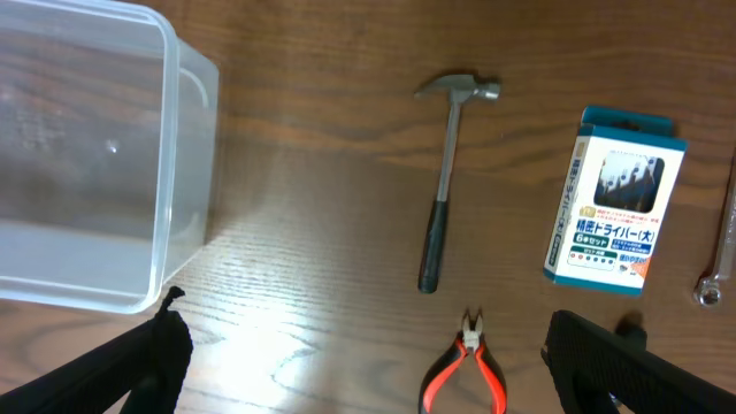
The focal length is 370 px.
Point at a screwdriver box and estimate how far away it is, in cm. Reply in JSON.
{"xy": [627, 151], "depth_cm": 29.1}
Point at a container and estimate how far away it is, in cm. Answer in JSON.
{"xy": [108, 85], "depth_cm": 30.7}
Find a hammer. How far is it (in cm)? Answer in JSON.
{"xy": [466, 87], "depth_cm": 29.2}
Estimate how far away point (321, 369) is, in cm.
34.8
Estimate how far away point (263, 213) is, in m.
0.324
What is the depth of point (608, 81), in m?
0.303
